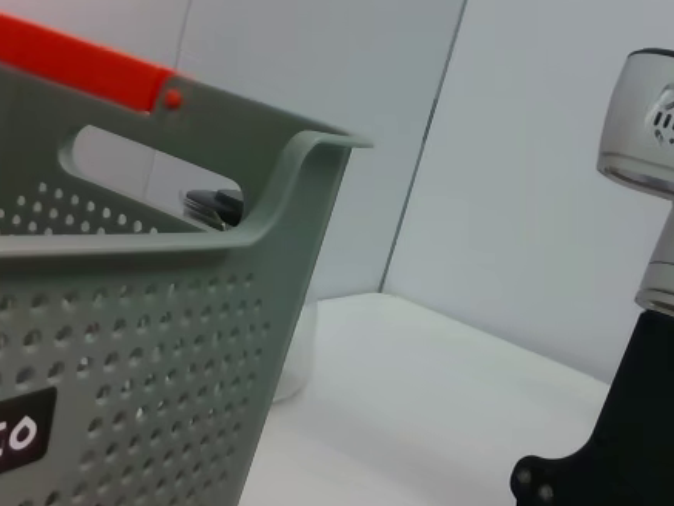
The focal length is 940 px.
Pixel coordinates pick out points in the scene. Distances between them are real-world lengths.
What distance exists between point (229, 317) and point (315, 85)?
0.478m

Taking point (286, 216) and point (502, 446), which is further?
point (502, 446)

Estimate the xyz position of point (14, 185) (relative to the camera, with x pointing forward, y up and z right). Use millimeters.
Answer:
(481, 34, -160)

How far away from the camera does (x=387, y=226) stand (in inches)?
37.90

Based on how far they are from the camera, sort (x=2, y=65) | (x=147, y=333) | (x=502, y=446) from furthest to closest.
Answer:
(x=502, y=446) > (x=2, y=65) > (x=147, y=333)

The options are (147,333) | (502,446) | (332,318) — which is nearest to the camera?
(147,333)

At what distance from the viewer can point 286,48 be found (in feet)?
2.375

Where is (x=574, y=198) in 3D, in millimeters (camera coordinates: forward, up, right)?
(896, 53, 229)

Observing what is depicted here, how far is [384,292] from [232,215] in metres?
0.451

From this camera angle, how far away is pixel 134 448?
11.90 inches

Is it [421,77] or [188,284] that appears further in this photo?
[421,77]

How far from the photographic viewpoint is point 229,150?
42.2 cm

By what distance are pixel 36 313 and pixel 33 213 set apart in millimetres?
248

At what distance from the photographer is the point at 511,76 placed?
0.919 meters

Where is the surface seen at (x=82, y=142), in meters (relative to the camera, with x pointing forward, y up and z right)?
(0.589, 0.068, -0.156)

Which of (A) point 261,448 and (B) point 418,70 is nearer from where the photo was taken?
(A) point 261,448

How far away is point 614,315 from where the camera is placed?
0.885 metres

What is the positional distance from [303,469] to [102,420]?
260mm

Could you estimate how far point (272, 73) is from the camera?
719 mm

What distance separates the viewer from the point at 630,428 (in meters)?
0.359

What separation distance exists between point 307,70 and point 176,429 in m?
0.483

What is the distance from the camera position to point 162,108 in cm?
44.4

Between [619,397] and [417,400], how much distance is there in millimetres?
332
